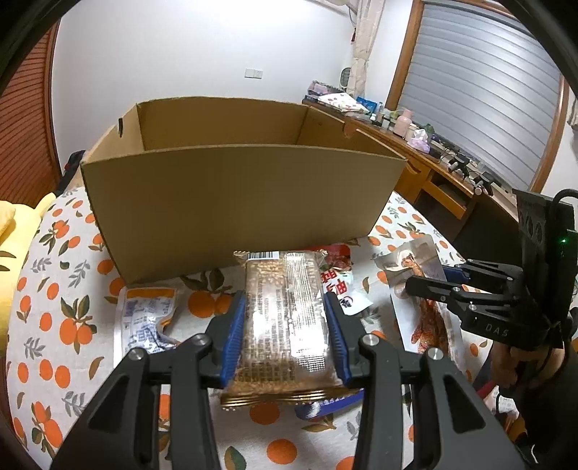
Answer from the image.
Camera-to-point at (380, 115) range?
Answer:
roughly 63.3in
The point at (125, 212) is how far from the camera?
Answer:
roughly 4.7in
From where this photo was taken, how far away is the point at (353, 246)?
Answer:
roughly 11.1in
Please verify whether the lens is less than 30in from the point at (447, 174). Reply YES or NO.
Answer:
NO
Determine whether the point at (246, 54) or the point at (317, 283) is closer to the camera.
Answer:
the point at (317, 283)
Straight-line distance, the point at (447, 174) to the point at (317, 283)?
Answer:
roughly 53.6in
